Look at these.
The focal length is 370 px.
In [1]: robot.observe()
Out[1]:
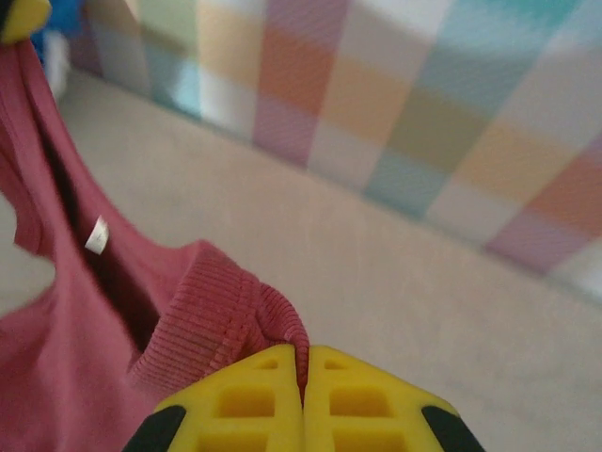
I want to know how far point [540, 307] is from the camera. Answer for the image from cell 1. The depth is 44.6 cm.
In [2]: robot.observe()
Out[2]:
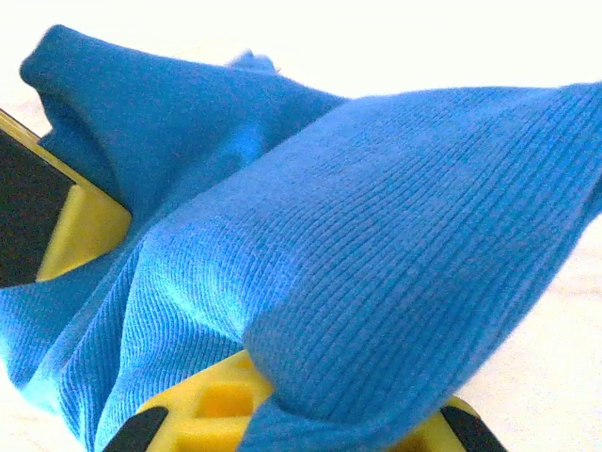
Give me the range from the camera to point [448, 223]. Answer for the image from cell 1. I'd say 48.8 cm.
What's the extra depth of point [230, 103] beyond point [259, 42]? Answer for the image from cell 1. Estimated 8.2 cm.
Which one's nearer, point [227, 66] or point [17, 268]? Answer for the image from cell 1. It looks like point [17, 268] is nearer.
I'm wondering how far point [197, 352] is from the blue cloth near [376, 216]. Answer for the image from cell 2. Just about 6.1 cm.
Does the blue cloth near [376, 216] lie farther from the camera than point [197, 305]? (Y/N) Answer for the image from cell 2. N
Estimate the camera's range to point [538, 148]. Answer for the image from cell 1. 37.3 cm, roughly.
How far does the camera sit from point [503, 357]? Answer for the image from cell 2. Somewhere near 14.5 cm.
